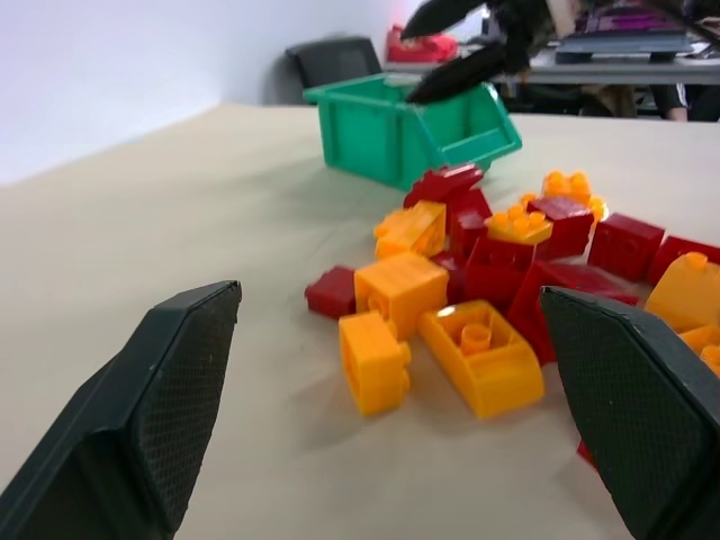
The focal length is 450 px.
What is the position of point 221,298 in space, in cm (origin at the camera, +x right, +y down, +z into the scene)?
(-2.8, 0.5, 9.1)

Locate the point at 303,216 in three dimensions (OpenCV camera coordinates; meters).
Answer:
(-0.048, -0.048, 0.387)

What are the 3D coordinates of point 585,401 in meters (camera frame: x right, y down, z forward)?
(0.043, 0.025, 0.084)

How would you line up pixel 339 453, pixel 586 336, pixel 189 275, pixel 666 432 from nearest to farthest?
pixel 666 432
pixel 586 336
pixel 339 453
pixel 189 275

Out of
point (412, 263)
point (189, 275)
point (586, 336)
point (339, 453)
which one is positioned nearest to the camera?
point (586, 336)

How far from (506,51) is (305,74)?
846 mm

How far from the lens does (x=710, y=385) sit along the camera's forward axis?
0.062 m

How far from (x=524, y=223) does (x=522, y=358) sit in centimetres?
10.0

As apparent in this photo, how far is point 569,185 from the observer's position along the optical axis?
317 millimetres

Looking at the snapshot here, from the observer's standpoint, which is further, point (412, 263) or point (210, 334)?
point (412, 263)

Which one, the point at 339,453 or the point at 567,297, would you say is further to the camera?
the point at 339,453

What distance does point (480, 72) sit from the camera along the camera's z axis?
34.2cm

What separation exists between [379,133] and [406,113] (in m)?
0.045

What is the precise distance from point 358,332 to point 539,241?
132 mm

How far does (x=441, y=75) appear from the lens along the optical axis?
0.353m

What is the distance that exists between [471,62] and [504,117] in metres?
0.097

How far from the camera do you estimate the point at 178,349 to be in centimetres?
6.8

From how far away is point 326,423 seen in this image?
191mm

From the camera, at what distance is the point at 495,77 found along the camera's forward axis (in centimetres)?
34.8

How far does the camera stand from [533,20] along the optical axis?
0.307 m

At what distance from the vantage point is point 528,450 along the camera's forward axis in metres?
0.174

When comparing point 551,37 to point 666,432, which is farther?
point 551,37

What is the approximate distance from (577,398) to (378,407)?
0.118 m
